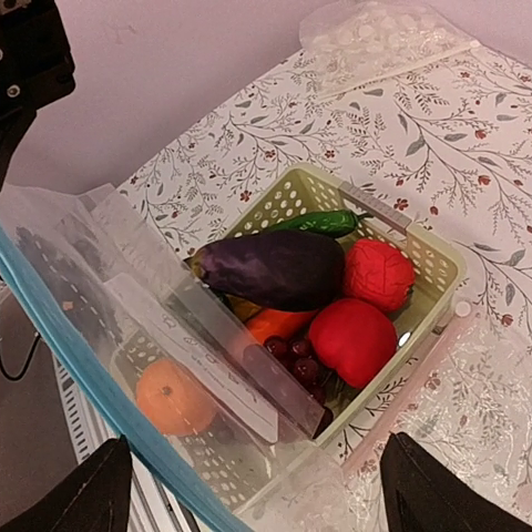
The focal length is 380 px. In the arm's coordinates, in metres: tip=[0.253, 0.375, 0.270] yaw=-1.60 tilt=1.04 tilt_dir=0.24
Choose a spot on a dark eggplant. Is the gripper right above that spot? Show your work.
Dark eggplant: pixel (283, 270)
Going straight down, the gripper lands at: (375, 456)
Offset right in the picture ≈ -0.044 m
Offset up in the picture ≈ 0.152 m
Picture right, in the arm's axes = (cos(yaw), sin(yaw)) = (cos(-1.60), sin(-1.60)) = (-0.029, -1.000)
Picture up, in the arm's axes = (-sin(yaw), cos(yaw)) = (1.000, -0.029)
Move = offset right × picture right + offset up × picture up = -0.044 × (-0.029, -1.000) + 0.152 × (1.000, -0.029) = (0.153, 0.040) m
New position = tip + move = (0.253, 0.375) + (0.153, 0.040) = (0.406, 0.415) m
Distance to move = √(0.153² + 0.040²) = 0.158 m
Lined up (within 0.02 m)? 0.158 ≥ 0.02, so no
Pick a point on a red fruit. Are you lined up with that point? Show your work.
Red fruit: pixel (351, 335)
Going straight down, the gripper lands at: (375, 456)
Offset right in the picture ≈ 0.001 m
Offset up in the picture ≈ 0.094 m
Picture right, in the arm's axes = (cos(yaw), sin(yaw)) = (cos(-1.60), sin(-1.60)) = (-0.029, -1.000)
Picture up, in the arm's axes = (-sin(yaw), cos(yaw)) = (1.000, -0.029)
Move = offset right × picture right + offset up × picture up = 0.001 × (-0.029, -1.000) + 0.094 × (1.000, -0.029) = (0.094, -0.004) m
New position = tip + move = (0.253, 0.375) + (0.094, -0.004) = (0.347, 0.371) m
Distance to move = √(0.094² + (-0.004)²) = 0.094 m
Lined up (within 0.02 m)? 0.094 ≥ 0.02, so no
